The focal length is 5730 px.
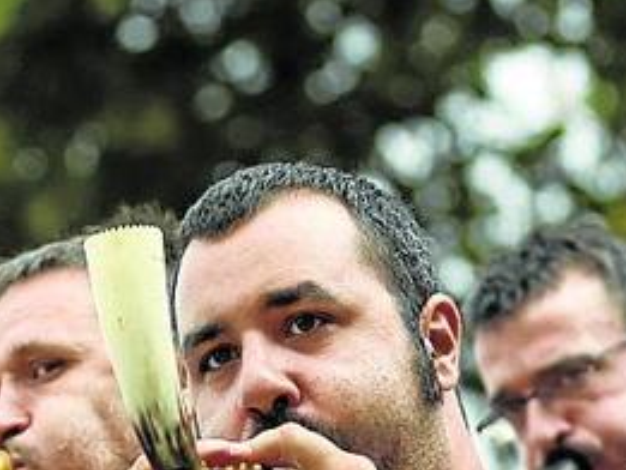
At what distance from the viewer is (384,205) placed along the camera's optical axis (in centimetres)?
725

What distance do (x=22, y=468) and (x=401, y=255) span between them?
1.30 meters

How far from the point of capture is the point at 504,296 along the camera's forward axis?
34.6 feet

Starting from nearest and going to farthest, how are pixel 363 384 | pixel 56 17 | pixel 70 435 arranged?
pixel 363 384 < pixel 70 435 < pixel 56 17

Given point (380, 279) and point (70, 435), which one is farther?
point (70, 435)

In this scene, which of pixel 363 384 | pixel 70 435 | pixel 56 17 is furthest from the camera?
pixel 56 17

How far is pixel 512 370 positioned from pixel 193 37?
31.7 feet

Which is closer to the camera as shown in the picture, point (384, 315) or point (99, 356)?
point (384, 315)

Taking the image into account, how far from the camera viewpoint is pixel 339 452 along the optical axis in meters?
6.16

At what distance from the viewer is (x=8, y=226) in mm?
19326

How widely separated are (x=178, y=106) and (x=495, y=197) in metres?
1.53

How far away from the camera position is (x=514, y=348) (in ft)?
33.9

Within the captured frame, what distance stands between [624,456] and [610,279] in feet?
2.08

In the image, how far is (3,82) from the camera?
1936cm

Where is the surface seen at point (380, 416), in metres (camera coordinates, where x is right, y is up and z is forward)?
(0.08, -0.21, 6.63)

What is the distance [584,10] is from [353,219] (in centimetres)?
1374

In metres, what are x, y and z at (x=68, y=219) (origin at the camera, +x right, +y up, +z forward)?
(-0.80, 0.05, 18.82)

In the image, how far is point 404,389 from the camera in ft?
22.0

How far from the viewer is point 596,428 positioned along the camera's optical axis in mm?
9966

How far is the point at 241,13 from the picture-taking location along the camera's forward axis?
2001 cm

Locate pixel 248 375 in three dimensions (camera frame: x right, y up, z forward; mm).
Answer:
(-74, -161, 6594)

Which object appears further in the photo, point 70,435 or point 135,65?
point 135,65

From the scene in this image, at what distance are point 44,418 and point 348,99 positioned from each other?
39.7 ft
